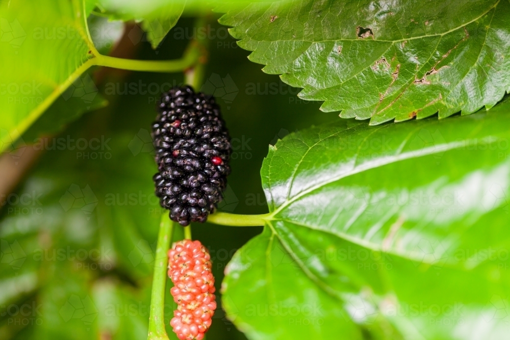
How far apart are the spot at pixel (497, 76) and the spot at pixel (408, 177) in real space, point to point (inches)? Round it. Spell it out.
One inch.

From the viewpoint of this shot, is the black mulberry @ (189, 154) under 6.9 inches away? True or false?
True.

Estimate how far the spot at pixel (488, 276) lies from the black mulberry @ (189, 154) in the physical scene. (Unit: inches) Round it. Spell it out.
Two inches.

How far away from the viewer does the spot at pixel (18, 32) sit (inches)? Round it. Spell it out.
Four inches.

From the camera, how far is the spot at pixel (488, 276) (inches)? Round it. Spell it out.
Three inches.

